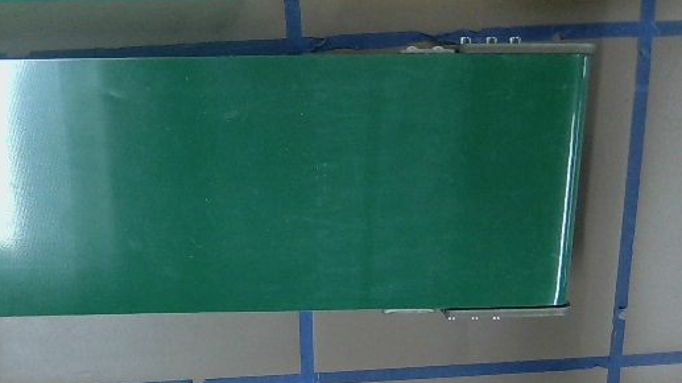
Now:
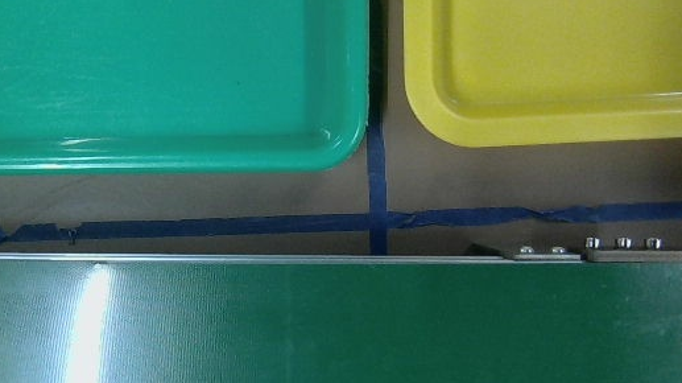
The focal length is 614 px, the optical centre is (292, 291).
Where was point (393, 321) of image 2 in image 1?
[303, 110]
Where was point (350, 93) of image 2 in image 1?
out of view
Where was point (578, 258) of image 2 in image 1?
[452, 51]
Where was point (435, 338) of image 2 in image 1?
[338, 125]
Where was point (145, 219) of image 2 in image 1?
[88, 47]
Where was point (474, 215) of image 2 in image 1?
[376, 39]
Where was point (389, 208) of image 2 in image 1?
[304, 33]
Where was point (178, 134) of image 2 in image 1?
out of view
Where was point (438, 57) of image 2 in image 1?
out of view
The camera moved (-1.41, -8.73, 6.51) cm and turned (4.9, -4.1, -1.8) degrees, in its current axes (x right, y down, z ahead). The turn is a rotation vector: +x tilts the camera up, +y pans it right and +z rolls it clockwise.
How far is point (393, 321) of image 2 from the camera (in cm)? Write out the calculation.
Match in image 1: (303, 110)
Lens distortion: small
With the camera's turn undone = (303, 110) rotated by (-4.9, 4.1, 1.8) degrees = (351, 166)
Shift in y = 166 - 321 = -155 px
Pixels from centre = 166 - 291 = -125 px
Depth = (focal length * move down - pixels from centre * move ahead) / shift = (614 * (-8.73) - (-125) * 6.51) / (-155) = (-5360.22 - (-813.75)) / (-155) = -4546.47 / (-155) = 29.3 cm
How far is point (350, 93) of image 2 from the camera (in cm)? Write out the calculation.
Match in image 1: out of view, so can't triangulate
Depth ≈ 31.9 cm
